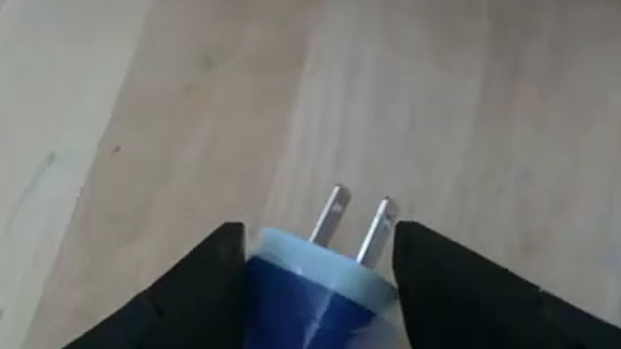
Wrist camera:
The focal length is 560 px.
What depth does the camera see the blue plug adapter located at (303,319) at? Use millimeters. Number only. 97
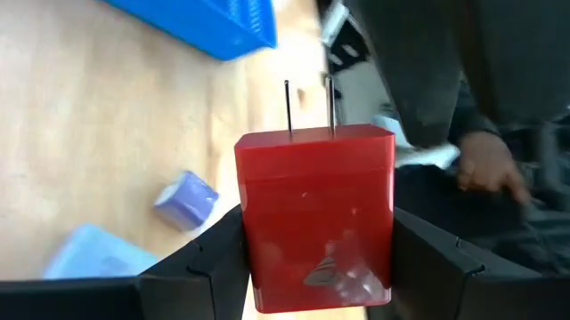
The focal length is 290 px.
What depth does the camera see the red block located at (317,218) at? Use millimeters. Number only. 87
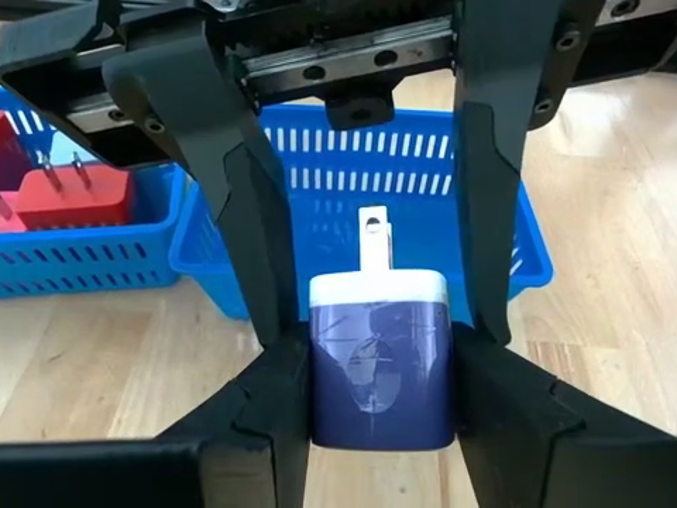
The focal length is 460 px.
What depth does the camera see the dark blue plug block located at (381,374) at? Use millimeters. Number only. 86
